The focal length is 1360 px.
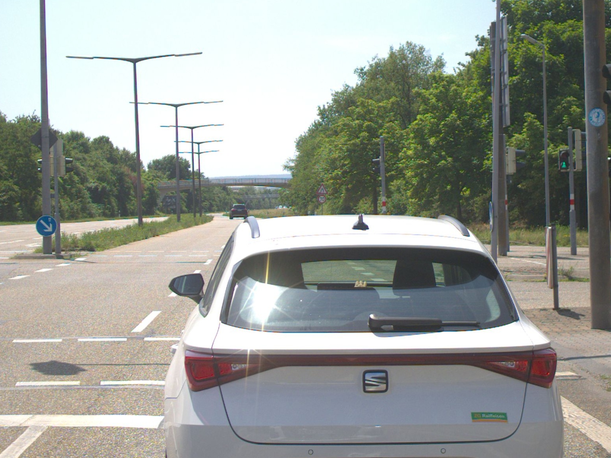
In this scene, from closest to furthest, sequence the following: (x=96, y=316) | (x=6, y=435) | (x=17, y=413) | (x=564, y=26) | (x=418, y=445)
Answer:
1. (x=418, y=445)
2. (x=6, y=435)
3. (x=17, y=413)
4. (x=96, y=316)
5. (x=564, y=26)

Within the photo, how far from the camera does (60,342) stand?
48.5 ft

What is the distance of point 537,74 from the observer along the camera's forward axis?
59483mm

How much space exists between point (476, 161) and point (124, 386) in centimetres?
5214

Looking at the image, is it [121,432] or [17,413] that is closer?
[121,432]

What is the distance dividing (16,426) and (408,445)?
4.94m

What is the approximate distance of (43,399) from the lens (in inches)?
415

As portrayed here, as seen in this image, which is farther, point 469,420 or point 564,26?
point 564,26

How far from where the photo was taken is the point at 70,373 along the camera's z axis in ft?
39.9

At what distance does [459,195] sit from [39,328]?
4750cm

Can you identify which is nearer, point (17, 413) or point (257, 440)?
point (257, 440)

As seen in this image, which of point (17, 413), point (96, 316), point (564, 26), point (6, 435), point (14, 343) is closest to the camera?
point (6, 435)

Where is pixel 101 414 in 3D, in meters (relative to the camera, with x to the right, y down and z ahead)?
(-1.47, 1.33, 9.83)

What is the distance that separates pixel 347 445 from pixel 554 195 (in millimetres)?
54943

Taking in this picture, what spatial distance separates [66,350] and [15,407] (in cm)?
388

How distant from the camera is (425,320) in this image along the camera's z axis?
5.30m

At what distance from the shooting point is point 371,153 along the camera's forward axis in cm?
7070

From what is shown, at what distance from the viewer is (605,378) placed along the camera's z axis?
11760 millimetres

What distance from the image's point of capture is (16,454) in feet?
26.9

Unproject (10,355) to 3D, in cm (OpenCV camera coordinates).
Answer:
(-297, 126, 1366)

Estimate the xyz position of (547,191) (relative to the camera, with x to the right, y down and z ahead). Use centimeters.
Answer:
(1060, -165, 5965)

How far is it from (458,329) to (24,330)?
11.8m

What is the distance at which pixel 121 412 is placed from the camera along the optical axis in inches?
388
